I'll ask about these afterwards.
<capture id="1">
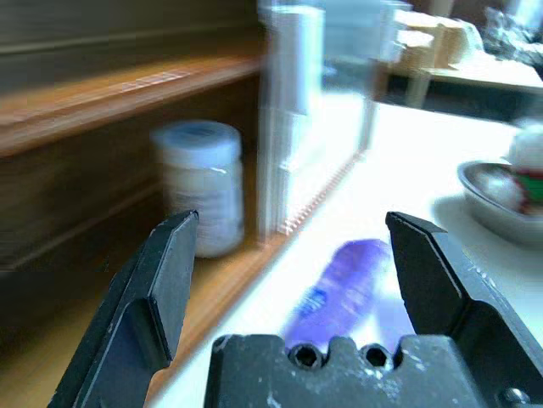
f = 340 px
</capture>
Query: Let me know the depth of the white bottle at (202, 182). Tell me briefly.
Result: Roughly 24.4cm from the viewpoint.
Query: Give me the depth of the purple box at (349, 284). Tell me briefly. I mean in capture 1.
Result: Depth: 22.0cm.
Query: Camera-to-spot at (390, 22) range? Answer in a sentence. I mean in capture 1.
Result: I'd estimate 40.1cm.
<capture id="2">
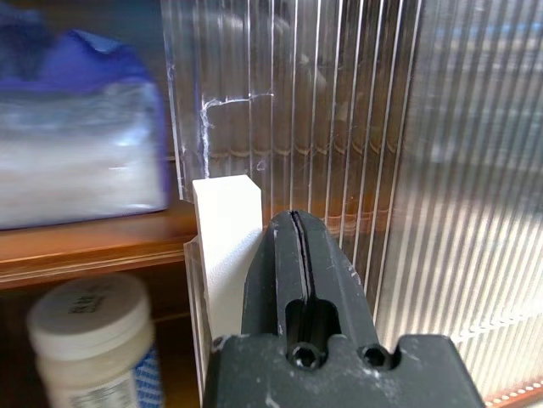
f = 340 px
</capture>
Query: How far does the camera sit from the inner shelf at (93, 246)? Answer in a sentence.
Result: It's about 19.7cm away.
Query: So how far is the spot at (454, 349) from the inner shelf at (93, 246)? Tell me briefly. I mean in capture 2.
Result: Estimated: 19.5cm.
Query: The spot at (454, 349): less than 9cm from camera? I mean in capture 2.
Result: Yep
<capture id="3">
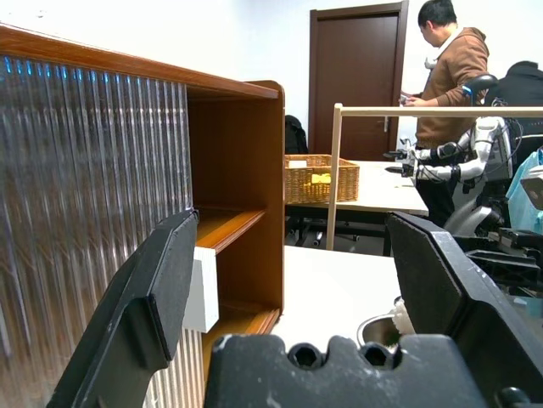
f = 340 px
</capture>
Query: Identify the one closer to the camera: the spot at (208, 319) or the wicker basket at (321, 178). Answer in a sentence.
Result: That would be the spot at (208, 319).
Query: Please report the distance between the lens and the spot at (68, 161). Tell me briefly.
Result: Somewhere near 17.7cm.
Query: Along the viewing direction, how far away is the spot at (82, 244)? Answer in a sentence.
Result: That's 18.8cm.
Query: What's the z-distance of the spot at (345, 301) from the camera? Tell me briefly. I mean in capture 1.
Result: Depth: 20.9cm.
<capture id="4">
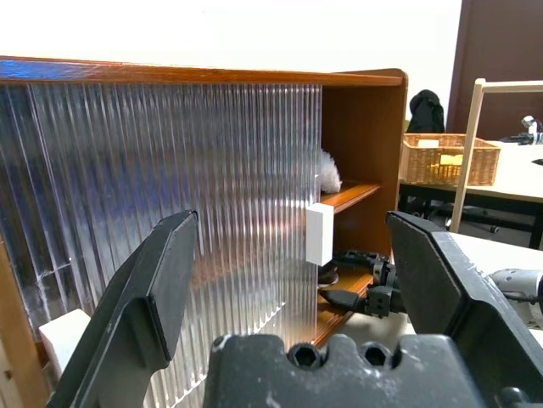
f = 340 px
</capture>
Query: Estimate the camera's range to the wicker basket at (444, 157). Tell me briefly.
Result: Looks like 98.2cm.
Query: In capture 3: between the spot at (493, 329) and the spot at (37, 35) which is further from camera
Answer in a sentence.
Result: It's the spot at (37, 35).
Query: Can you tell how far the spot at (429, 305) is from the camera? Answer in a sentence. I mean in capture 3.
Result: It's roughly 8.4cm from the lens.
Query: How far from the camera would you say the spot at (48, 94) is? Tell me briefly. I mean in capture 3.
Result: Depth: 16.5cm.
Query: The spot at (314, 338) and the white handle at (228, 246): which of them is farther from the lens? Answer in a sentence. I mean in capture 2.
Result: The white handle at (228, 246) is farther.
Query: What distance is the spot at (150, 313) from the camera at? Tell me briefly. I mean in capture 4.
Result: 7.0cm or so.
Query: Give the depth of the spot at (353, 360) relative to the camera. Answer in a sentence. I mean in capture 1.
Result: Its depth is about 6.1cm.
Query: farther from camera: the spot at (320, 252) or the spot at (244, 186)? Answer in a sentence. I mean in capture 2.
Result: That's the spot at (244, 186).
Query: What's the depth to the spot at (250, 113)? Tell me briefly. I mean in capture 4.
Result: 25.7cm.
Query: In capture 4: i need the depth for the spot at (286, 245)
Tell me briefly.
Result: Around 32.6cm.
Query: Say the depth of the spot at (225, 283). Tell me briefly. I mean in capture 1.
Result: 25.9cm or so.
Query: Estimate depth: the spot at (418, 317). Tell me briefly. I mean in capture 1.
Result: Depth: 9.0cm.
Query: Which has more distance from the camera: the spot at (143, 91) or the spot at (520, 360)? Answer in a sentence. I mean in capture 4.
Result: The spot at (143, 91) is further.
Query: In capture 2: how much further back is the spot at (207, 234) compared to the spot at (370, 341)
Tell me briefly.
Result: Roughly 3.4cm.
